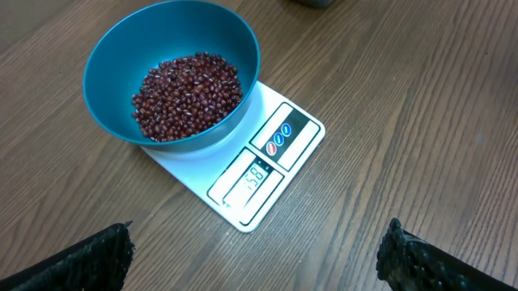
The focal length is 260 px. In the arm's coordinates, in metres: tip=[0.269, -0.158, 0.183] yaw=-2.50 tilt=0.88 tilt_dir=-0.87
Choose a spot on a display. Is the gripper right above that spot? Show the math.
Display: pixel (252, 175)
Where the gripper would land: (272, 254)
Error right in the picture ≈ -0.019 m
Error up in the picture ≈ 0.078 m
Picture right, in the arm's axes = (cos(yaw), sin(yaw)) = (cos(-2.50), sin(-2.50)) = (-0.801, -0.598)
Picture up, in the arm's axes = (-sin(yaw), cos(yaw)) = (0.598, -0.801)
Move = error right × picture right + error up × picture up = -0.019 × (-0.801, -0.598) + 0.078 × (0.598, -0.801) = (0.062, -0.051) m
Goal = tip + move = (0.269, -0.158) + (0.062, -0.051) = (0.331, -0.209) m
Length of the move = √(0.062² + (-0.051)²) = 0.080 m
Lined up (within 0.02 m)? 0.080 ≥ 0.02, so no
